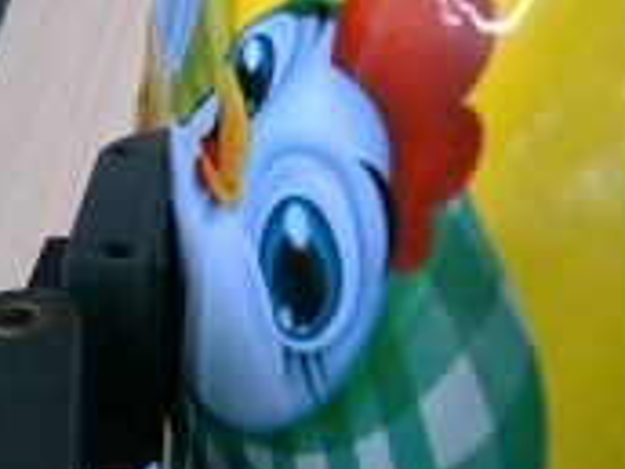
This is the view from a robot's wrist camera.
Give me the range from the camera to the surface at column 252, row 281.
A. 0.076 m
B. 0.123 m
A. 0.076 m

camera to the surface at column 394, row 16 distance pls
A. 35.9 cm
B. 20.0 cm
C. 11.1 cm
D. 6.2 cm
D. 6.2 cm

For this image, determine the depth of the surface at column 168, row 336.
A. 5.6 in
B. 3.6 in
B. 3.6 in

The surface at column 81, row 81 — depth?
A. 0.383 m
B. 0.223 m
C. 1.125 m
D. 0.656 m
A. 0.383 m

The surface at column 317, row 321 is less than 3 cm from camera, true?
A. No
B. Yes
A. No

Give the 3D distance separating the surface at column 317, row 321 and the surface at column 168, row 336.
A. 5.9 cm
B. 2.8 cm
B. 2.8 cm

